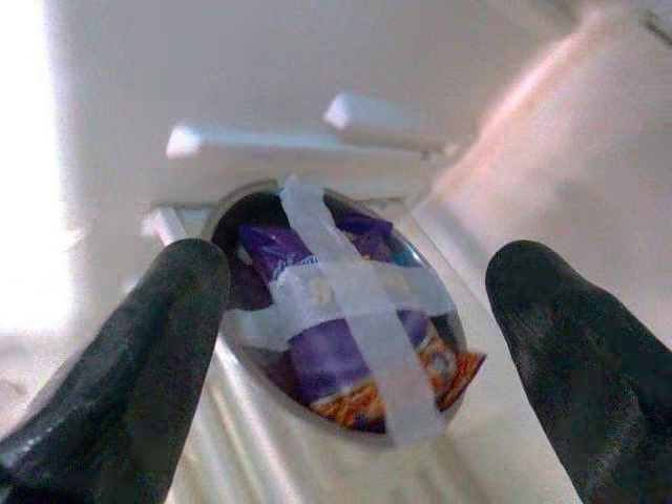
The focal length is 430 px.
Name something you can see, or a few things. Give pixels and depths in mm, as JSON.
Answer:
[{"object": "bowl", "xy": [336, 316], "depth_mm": 210}]

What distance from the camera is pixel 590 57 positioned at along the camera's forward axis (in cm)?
31.4

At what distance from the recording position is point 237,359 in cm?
19.2

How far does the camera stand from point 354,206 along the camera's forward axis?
0.963ft

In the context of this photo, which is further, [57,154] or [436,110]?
[436,110]

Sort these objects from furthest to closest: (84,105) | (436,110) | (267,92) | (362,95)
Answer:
(436,110) → (362,95) → (267,92) → (84,105)

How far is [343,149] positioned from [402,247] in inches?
3.04

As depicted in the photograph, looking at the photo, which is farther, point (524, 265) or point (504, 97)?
point (504, 97)

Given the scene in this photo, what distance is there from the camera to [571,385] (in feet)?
0.232

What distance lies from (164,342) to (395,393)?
15.6 cm

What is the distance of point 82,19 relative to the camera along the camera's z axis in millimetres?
146

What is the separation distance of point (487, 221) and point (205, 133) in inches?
10.07

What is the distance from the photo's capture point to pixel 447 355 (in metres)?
0.230

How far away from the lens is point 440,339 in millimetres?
236

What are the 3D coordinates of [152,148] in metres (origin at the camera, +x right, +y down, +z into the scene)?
(-0.088, -0.048, 0.204)

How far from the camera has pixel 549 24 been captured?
295 millimetres

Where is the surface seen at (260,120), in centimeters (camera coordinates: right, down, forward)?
(-3.9, -6.7, 22.3)

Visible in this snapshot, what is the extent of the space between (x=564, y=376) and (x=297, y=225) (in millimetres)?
187
